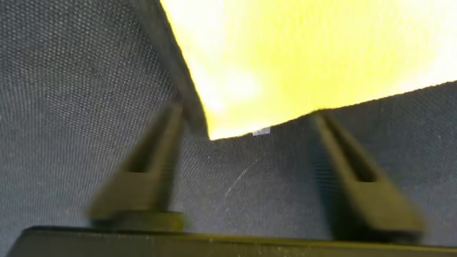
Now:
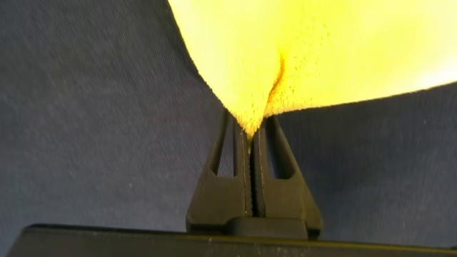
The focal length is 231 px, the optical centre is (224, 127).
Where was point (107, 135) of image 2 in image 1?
[73, 135]
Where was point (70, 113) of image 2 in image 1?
[21, 108]
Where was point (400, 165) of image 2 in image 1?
[431, 168]
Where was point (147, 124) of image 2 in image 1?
[121, 121]
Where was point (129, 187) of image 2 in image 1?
hidden
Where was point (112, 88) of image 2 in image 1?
[71, 76]
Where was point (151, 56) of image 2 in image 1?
[117, 33]
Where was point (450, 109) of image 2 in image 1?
out of view
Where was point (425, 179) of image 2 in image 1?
out of view
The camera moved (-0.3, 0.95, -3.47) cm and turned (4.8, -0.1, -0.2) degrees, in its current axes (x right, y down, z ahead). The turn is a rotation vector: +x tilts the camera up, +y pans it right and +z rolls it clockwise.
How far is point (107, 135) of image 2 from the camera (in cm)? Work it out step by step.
Same point in image 1: (73, 135)
Lens distortion: small
With the camera's turn undone = (73, 135) rotated by (-4.8, 0.1, 0.2) degrees = (73, 154)
Shift in x = 73 - 107 = -34 px
Pixels from centre = 73 - 224 = -151 px
Depth = (focal length * move right - pixels from centre * move ahead) / shift = (231 * (-0.3) - (-151) * (-3.47)) / (-34) = (-69.3 - 523.97) / (-34) = -593.27 / (-34) = 17.4 cm
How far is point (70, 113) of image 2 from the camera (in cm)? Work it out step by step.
Same point in image 1: (21, 108)
Lens distortion: small
With the camera's turn undone = (21, 108) rotated by (-4.8, 0.1, 0.2) degrees = (22, 127)
Shift in x = 22 - 70 = -48 px
Pixels from centre = 22 - 224 = -202 px
Depth = (focal length * move right - pixels from centre * move ahead) / shift = (231 * (-0.3) - (-202) * (-3.47)) / (-48) = (-69.3 - 700.94) / (-48) = -770.24 / (-48) = 16.0 cm
